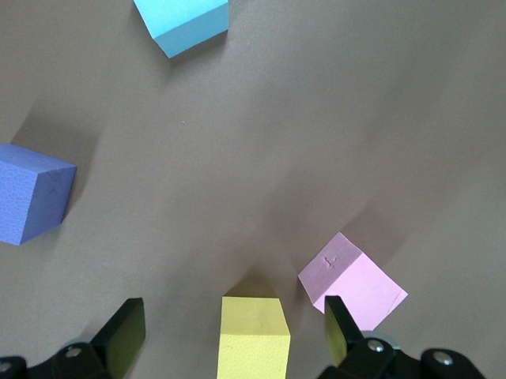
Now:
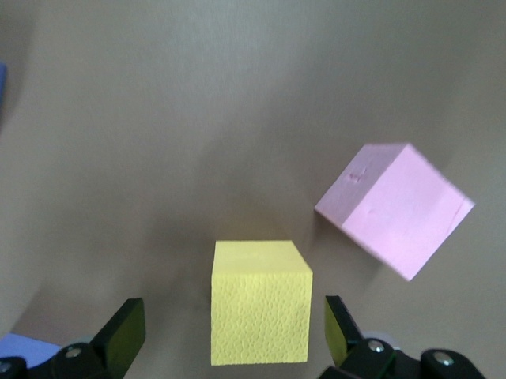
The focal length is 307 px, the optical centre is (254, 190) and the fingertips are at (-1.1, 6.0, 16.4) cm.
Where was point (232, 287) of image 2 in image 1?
[234, 343]
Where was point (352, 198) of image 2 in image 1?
[323, 282]
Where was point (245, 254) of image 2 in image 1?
[244, 312]
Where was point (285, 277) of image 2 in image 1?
[271, 338]
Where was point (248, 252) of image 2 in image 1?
[246, 310]
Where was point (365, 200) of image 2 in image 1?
[331, 288]
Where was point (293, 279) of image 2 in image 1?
[276, 339]
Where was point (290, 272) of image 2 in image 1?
[275, 334]
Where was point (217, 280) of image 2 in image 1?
[223, 338]
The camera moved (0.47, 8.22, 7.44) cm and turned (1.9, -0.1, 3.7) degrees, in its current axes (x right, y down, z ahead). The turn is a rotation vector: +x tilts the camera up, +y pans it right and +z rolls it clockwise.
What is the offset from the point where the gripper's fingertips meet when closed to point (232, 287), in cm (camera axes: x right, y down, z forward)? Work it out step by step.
Match in image 1: (234, 343)
Lens distortion: small
Corrected for the turn = (234, 343) rotated by (-1.9, 0.1, -3.7) degrees = (245, 357)
Parallax in y = 357 − 287 = 70 px
Pixels from centre = 357 − 190 = 167 px
Depth = (focal length × move down − pixels from centre × move ahead) ÷ parallax = (307 × 8.22 − 167 × 7.44) ÷ 70 = (2523.54 − 1242.48) ÷ 70 = 1281.06 ÷ 70 = 18.3 cm
Right of the camera = (x − centre x) × depth ÷ focal length = (232 − 254) × 18.3 ÷ 307 = -1.3 cm
Down from the camera = (y − centre y) × depth ÷ focal length = (287 − 190) × 18.3 ÷ 307 = 5.8 cm
From the fingertips = (right, down, depth) − fingertips = (-1.3, 5.8, 18.3) − (-1.1, 6.0, 16.4) = (-0.2, -0.2, 1.9) cm
Between the fingers? no
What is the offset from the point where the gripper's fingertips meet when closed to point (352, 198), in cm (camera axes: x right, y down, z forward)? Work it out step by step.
Match in image 1: (323, 282)
Lens distortion: small
Corrected for the turn = (323, 282) rotated by (-1.9, 0.1, -3.7) degrees = (330, 289)
Parallax in y = 289 − 198 = 91 px
Pixels from centre = 289 − 190 = 99 px
Depth = (focal length × move down − pixels from centre × move ahead) ÷ parallax = (307 × 8.22 − 99 × 7.44) ÷ 91 = (2523.54 − 736.56) ÷ 91 = 1786.98 ÷ 91 = 19.6 cm
Right of the camera = (x − centre x) × depth ÷ focal length = (352 − 254) × 19.6 ÷ 307 = 6.3 cm
Down from the camera = (y − centre y) × depth ÷ focal length = (198 − 190) × 19.6 ÷ 307 = 0.5 cm
From the fingertips = (right, down, depth) − fingertips = (6.3, 0.5, 19.6) − (-1.1, 6.0, 16.4) = (7.4, -5.5, 3.2) cm
Between the fingers? no
